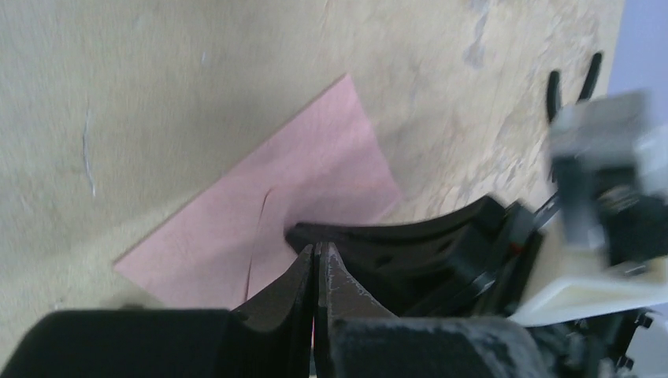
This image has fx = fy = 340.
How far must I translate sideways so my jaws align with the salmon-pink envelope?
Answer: 0.8 cm left
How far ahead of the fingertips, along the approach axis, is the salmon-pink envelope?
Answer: 7.1 cm
